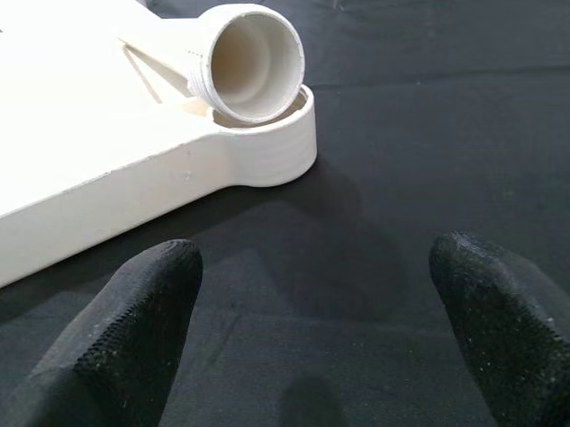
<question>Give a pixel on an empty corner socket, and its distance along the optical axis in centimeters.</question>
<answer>285,133, 20.8 cm</answer>
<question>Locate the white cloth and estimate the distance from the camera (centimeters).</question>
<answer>This photo doesn't show any white cloth.</answer>
